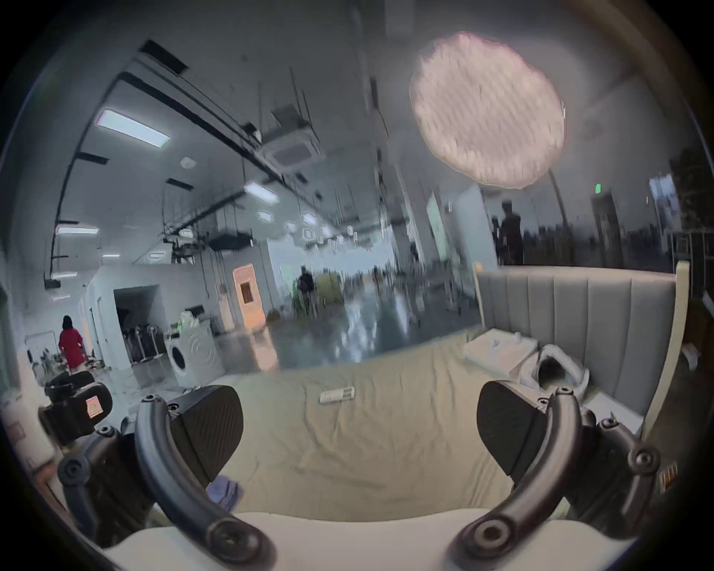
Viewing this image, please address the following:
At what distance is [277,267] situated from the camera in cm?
738.8

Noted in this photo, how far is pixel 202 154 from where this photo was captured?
156.02 inches

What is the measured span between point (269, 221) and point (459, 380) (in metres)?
8.167

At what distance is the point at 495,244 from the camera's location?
7.931 feet

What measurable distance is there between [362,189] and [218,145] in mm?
5227

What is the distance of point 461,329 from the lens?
99.03 inches

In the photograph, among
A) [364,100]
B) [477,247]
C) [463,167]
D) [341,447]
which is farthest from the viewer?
[364,100]

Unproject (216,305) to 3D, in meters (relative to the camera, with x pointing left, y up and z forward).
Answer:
(5.298, -0.756, 6.888)

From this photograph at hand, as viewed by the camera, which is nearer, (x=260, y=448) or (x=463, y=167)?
(x=260, y=448)

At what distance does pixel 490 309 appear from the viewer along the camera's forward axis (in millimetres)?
1056

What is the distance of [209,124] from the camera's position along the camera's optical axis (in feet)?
6.696

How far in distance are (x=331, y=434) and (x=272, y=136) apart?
3.877 metres

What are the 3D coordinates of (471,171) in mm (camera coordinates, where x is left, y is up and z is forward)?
(-705, 699, 1057)

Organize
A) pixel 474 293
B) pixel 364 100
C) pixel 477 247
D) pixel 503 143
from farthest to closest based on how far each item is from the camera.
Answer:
1. pixel 364 100
2. pixel 474 293
3. pixel 477 247
4. pixel 503 143

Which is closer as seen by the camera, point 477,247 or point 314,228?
point 477,247

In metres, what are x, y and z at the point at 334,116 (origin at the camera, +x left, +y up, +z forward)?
(0.605, 4.515, 4.443)

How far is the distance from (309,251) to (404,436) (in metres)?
7.370

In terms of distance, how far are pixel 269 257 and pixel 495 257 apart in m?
7.072

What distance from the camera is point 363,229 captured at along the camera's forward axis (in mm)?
7502

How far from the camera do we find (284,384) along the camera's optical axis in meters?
1.099

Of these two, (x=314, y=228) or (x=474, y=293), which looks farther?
(x=314, y=228)

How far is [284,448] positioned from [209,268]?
336.80 inches

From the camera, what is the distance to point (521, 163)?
75.5 cm
